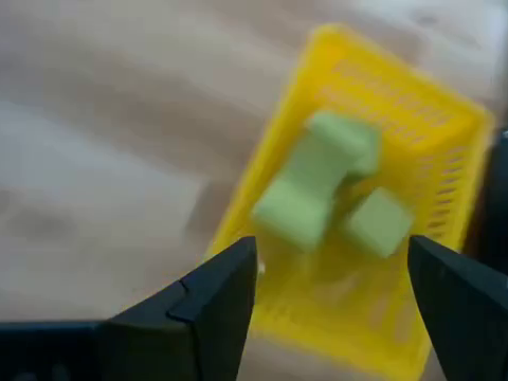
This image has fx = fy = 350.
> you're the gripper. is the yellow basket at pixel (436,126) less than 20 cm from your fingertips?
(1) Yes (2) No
(1) Yes
